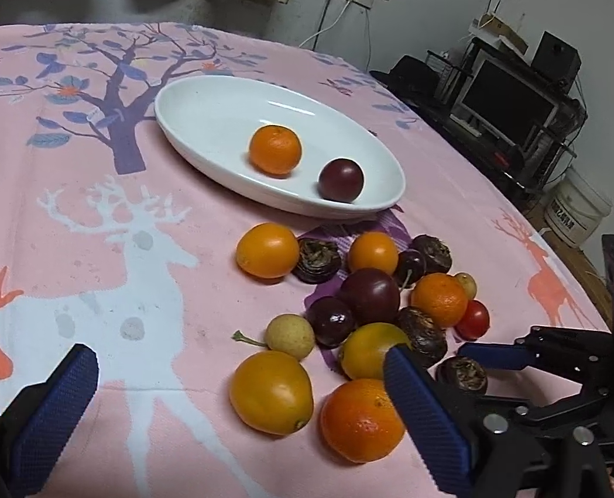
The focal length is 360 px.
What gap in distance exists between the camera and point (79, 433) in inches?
4.61

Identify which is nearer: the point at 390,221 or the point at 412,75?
the point at 390,221

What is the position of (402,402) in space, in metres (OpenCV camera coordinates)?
(0.030, 0.045, 0.099)

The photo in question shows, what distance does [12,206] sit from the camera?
0.588ft

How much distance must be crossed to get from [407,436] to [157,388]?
0.459 ft

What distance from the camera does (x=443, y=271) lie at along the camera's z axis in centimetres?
29.9

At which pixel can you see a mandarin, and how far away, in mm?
(275,148), 291 mm

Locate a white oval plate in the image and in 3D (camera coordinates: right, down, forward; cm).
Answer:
(185, 111), at (-11.9, -14.1, 33.2)

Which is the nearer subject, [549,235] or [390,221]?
[390,221]

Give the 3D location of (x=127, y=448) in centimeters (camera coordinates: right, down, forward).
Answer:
(-7.3, 8.7, 12.3)

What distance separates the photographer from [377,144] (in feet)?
1.337

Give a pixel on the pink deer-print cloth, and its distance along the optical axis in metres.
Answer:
[68, 244], 0.182 metres

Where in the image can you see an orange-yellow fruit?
[272,393]

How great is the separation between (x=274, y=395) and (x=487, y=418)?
95mm

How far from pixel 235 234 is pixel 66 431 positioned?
0.607ft

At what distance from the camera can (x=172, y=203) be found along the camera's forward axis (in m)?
0.244

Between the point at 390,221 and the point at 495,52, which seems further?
the point at 495,52

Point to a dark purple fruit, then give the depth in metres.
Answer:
[340, 179], 0.296 metres

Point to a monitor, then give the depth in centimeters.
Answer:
(508, 104), 133.3 centimeters

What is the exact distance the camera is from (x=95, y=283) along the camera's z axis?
6.85 inches

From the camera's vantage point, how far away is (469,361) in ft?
0.706

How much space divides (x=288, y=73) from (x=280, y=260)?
1.650 feet

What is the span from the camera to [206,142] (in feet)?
1.026
